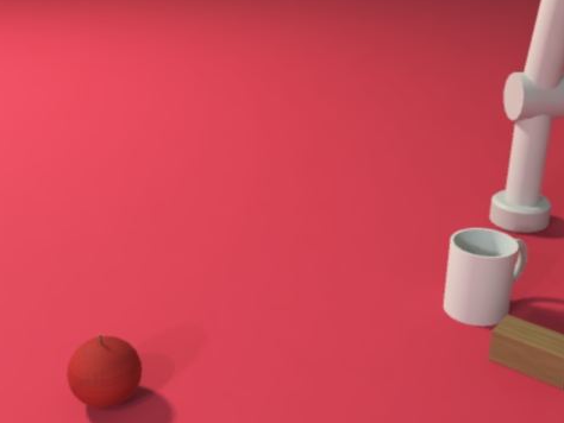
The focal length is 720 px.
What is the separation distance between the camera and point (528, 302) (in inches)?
31.39

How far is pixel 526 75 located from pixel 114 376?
2.010 ft

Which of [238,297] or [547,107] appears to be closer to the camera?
[238,297]

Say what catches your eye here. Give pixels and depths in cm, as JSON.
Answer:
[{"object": "mug", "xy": [481, 276], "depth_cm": 73.1}, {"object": "block", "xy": [536, 351], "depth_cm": 66.1}]

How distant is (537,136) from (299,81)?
869 mm

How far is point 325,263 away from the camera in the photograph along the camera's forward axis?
0.885 m

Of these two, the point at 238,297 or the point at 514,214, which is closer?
the point at 238,297

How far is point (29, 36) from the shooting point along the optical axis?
2.217 metres

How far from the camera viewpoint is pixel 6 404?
25.48 inches

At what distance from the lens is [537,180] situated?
940 mm

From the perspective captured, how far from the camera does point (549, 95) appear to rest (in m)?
0.886

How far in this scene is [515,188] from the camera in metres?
0.950

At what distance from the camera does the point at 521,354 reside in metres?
0.673

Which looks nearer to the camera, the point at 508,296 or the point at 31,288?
the point at 508,296

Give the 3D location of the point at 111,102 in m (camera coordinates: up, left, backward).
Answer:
(0.231, 0.363, -1.545)

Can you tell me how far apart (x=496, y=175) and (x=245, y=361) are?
2.047ft

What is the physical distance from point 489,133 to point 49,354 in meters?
0.929

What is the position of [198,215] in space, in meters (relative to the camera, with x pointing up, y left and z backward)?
(-0.006, 0.118, -1.016)
